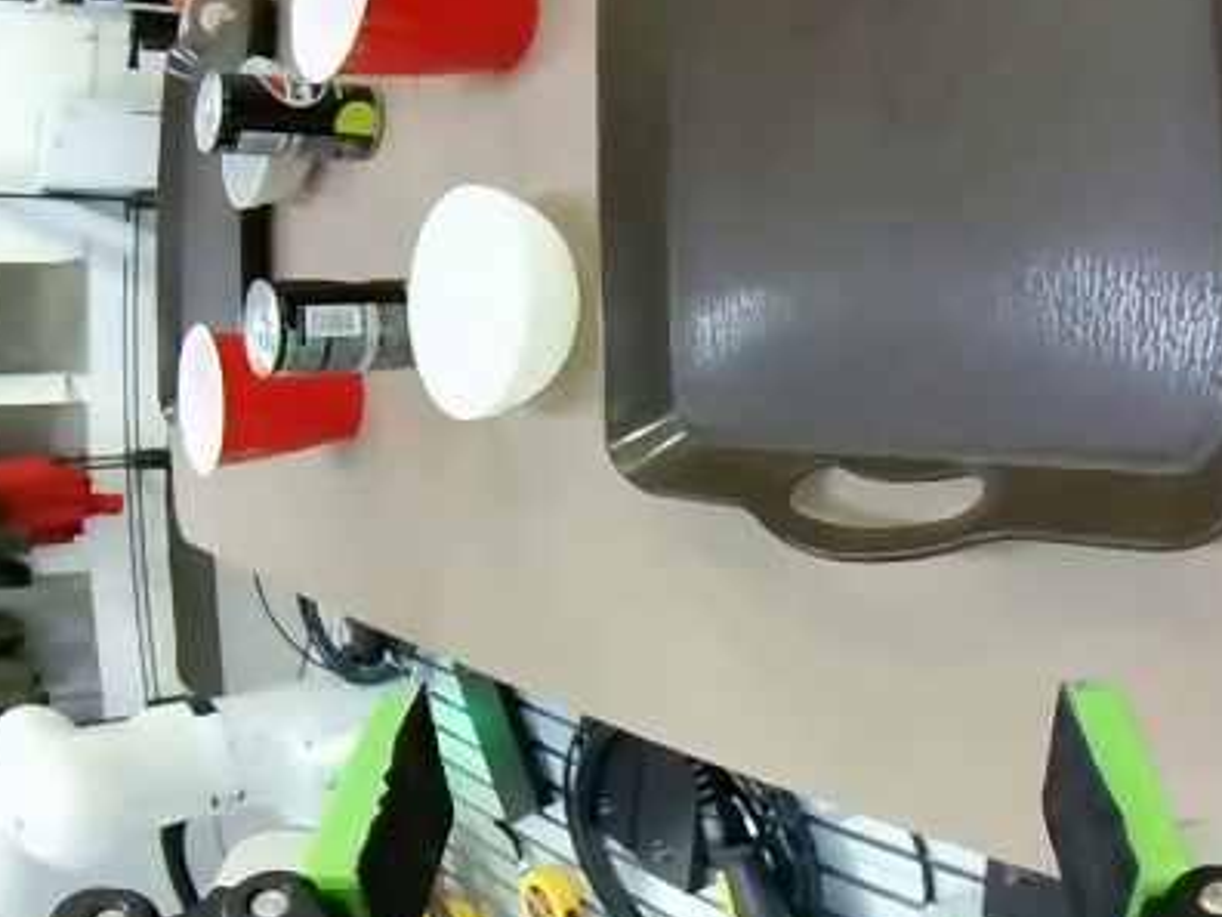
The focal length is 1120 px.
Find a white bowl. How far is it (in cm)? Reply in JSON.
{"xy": [492, 279], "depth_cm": 50.4}
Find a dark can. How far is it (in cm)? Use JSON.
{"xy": [300, 325], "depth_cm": 55.3}
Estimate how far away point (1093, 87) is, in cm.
33.3
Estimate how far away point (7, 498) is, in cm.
340.4
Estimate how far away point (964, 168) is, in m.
0.37
